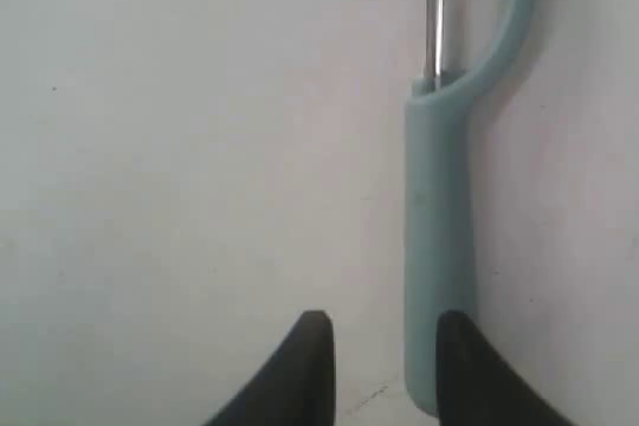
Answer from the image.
The peeler seen at 438,225 is located 6 centimetres from the end effector's fingertips.
